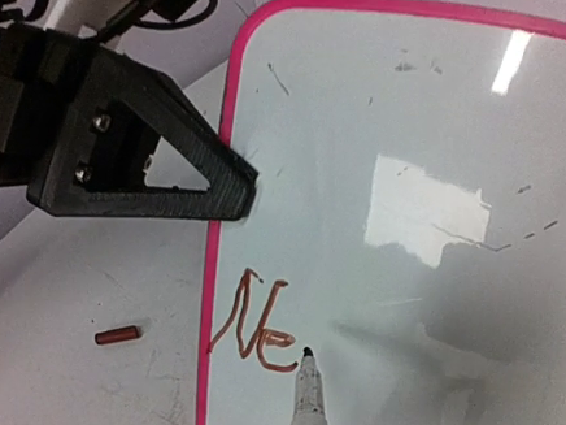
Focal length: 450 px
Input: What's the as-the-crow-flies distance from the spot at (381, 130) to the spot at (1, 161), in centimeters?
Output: 13.9cm.
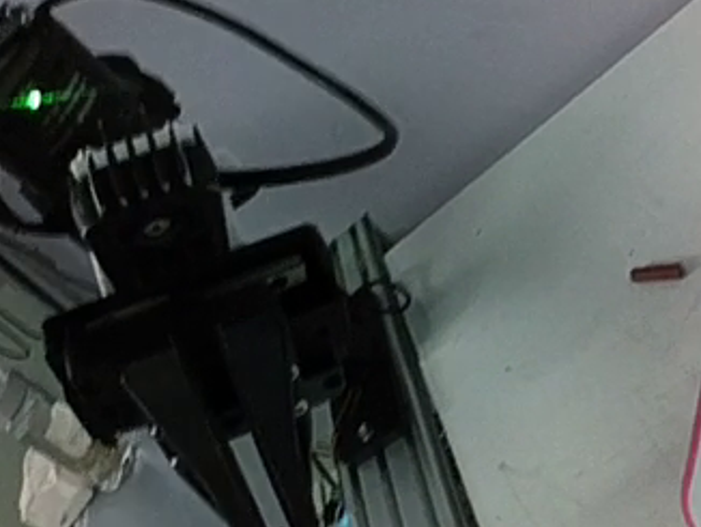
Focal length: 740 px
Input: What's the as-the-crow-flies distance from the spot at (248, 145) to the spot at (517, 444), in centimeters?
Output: 40.4cm.
